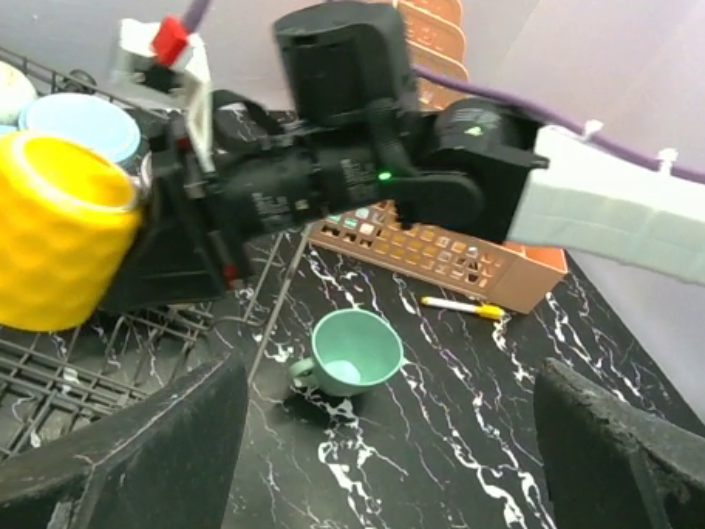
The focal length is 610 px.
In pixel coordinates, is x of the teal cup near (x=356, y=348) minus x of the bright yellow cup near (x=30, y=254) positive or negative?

positive

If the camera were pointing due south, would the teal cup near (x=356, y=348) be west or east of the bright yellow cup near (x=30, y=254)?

west

